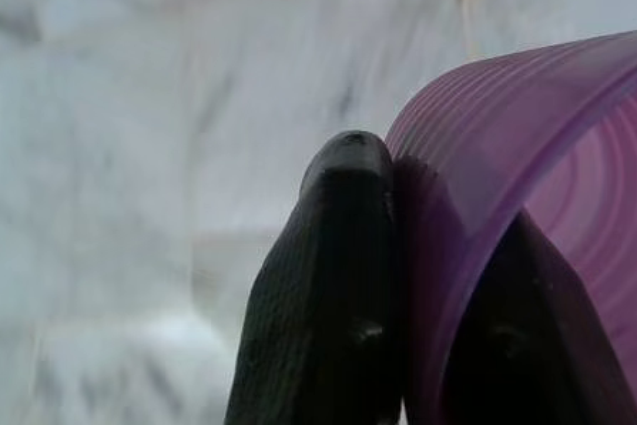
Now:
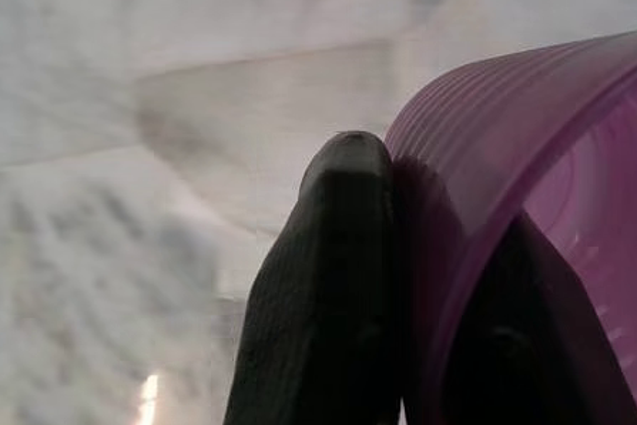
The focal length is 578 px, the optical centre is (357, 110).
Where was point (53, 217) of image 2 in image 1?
[83, 383]
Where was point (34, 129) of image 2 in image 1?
[77, 282]
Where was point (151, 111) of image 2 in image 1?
[208, 274]
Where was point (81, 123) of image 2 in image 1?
[130, 280]
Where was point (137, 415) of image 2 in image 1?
out of view
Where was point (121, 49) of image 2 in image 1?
[183, 206]
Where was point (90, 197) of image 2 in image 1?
[128, 363]
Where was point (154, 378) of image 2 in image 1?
out of view
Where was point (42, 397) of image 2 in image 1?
out of view
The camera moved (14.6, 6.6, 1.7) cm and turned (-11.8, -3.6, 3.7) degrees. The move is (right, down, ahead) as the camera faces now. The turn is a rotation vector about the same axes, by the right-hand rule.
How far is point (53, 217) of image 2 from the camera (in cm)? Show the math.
Same point in image 1: (83, 383)
Lens distortion: small
Corrected for the turn = (83, 383) rotated by (11.8, 3.6, -3.7) degrees = (157, 258)
Shift in x = 157 - 53 = 104 px
Pixels from centre = 157 - 357 = -200 px
Depth = (focal length * move right - pixels from centre * move ahead) / shift = (578 * 14.6 - (-200) * 1.7) / 104 = (8438.8 - (-340)) / 104 = 8778.8 / 104 = 84.4 cm
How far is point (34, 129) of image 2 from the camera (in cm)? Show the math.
Same point in image 1: (77, 282)
Lens distortion: small
Corrected for the turn = (77, 282) rotated by (11.8, 3.6, -3.7) degrees = (138, 171)
Shift in x = 138 - 34 = 104 px
Pixels from centre = 138 - 357 = -219 px
Depth = (focal length * move right - pixels from centre * move ahead) / shift = (578 * 14.6 - (-219) * 1.7) / 104 = (8438.8 - (-372.3)) / 104 = 8811.1 / 104 = 84.7 cm
